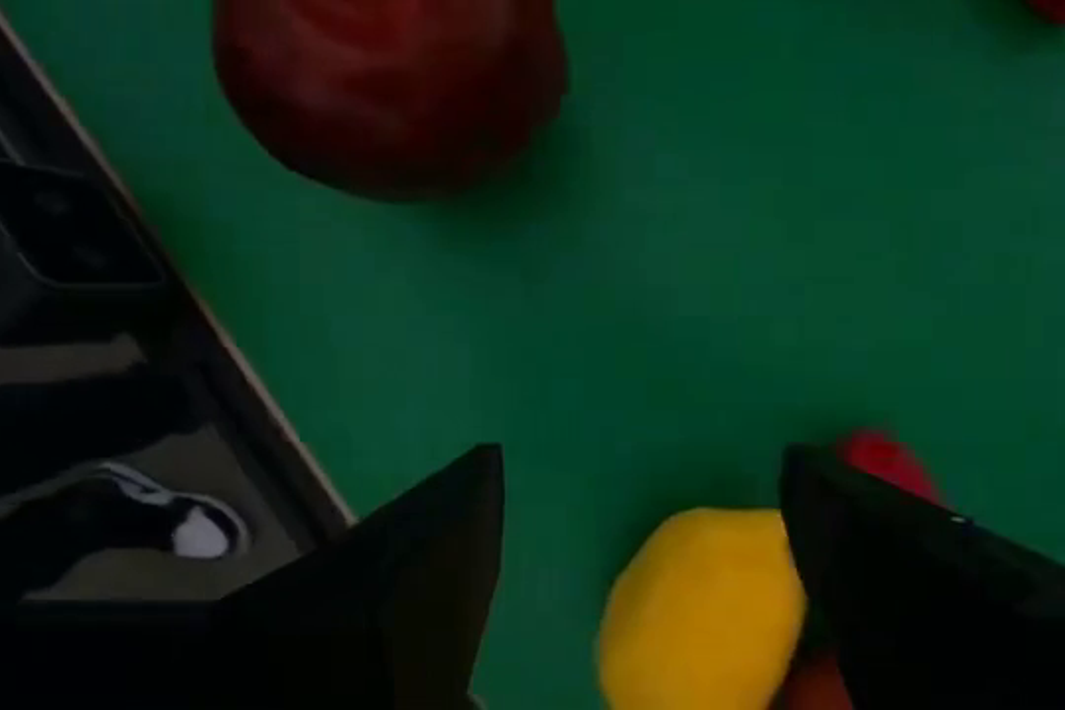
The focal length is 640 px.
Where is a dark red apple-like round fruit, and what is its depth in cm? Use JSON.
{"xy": [393, 91], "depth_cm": 12.1}
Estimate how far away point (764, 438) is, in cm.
20.1
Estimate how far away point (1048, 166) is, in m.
0.189
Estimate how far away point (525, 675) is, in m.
0.213
